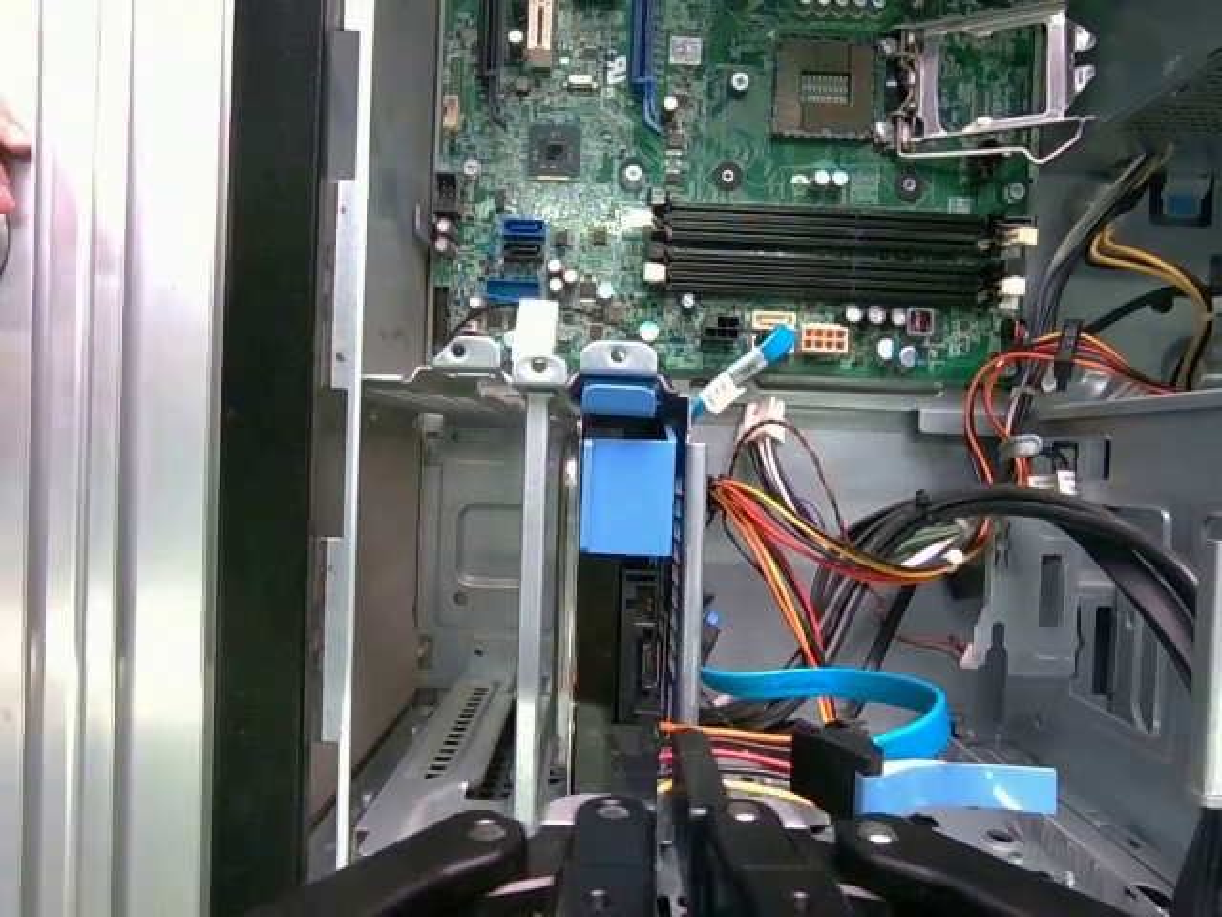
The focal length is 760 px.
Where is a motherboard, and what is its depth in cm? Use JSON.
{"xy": [676, 170], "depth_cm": 30.8}
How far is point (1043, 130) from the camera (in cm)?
29.0
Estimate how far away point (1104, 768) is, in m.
0.252
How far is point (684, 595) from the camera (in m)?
0.182
